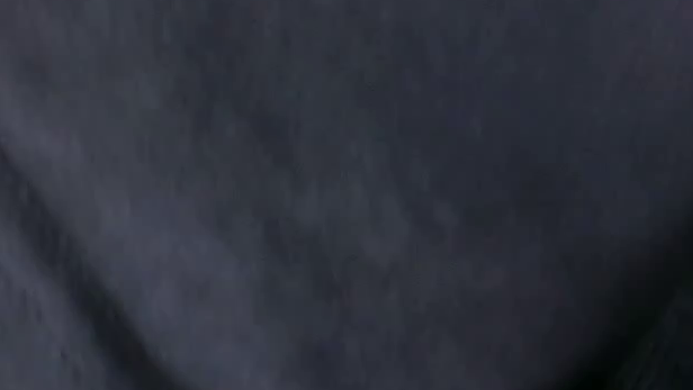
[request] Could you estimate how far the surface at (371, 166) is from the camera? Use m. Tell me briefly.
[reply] About 0.104 m.
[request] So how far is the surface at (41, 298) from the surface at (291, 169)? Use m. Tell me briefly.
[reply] The distance is about 0.029 m.
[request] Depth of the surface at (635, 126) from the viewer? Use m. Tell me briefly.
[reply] The surface at (635, 126) sits about 0.108 m away.
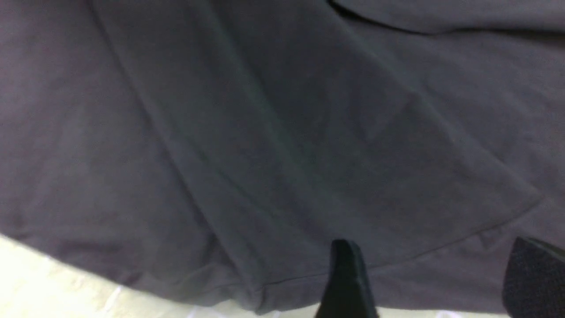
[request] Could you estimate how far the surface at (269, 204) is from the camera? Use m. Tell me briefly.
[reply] About 0.266 m.
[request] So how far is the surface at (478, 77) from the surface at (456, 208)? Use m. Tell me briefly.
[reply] The distance is about 0.094 m.
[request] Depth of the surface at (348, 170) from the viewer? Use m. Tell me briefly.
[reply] The surface at (348, 170) sits about 0.272 m away.
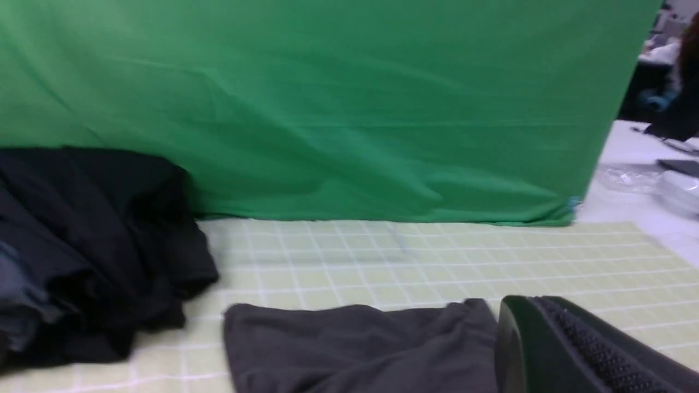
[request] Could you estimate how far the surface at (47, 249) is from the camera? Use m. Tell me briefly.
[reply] About 0.414 m.
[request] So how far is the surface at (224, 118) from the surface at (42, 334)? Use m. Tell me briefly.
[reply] The distance is about 0.322 m.
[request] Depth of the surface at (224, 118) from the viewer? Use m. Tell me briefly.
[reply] The surface at (224, 118) sits about 0.640 m away.
